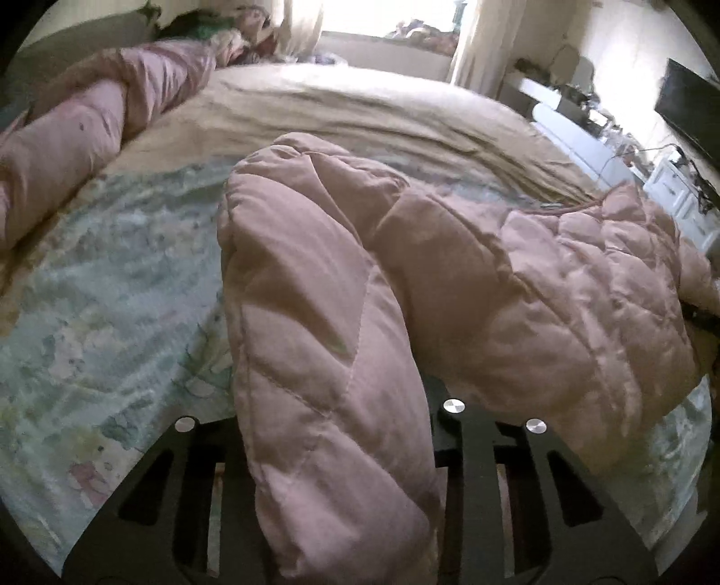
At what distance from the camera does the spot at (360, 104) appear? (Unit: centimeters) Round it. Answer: Approximately 64 cm
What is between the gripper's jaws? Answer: Part of the pink quilted fabric
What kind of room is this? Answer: A bedroom
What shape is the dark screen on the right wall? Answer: It is a flat rectangle.
